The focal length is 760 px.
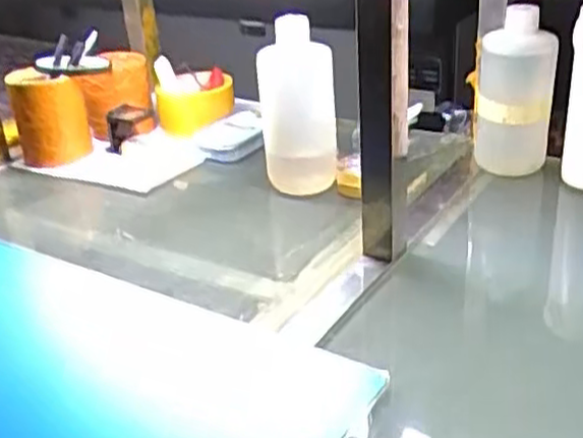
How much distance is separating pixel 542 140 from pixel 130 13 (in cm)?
72.2

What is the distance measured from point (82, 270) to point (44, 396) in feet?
0.523

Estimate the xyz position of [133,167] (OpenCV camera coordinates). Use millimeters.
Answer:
(-202, -66, 975)

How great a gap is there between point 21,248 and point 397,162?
395mm

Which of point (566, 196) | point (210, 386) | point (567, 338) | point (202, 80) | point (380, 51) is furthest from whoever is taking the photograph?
point (202, 80)

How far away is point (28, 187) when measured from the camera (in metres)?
0.884

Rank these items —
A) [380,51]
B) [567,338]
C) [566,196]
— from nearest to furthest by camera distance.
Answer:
1. [380,51]
2. [566,196]
3. [567,338]

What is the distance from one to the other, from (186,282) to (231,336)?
2.86 inches

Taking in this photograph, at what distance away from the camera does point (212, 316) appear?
617 millimetres

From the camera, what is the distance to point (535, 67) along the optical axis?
0.741 m

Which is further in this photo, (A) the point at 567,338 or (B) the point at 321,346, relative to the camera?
(A) the point at 567,338

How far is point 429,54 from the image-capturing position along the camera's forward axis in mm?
1831

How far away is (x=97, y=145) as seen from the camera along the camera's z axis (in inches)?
39.14

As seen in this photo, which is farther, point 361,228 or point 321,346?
point 361,228

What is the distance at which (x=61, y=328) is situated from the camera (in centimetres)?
75.2

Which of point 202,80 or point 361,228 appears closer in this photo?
point 361,228

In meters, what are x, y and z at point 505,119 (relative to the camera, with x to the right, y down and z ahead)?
(0.213, -0.099, 0.756)

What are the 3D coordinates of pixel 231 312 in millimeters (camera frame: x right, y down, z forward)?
(-48, 75, 610)

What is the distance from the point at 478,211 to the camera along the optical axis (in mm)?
804

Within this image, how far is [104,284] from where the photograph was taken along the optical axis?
69.2cm

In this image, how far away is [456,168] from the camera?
0.813 meters

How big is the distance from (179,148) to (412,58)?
43.92 inches

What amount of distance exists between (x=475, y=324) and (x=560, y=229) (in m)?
0.178
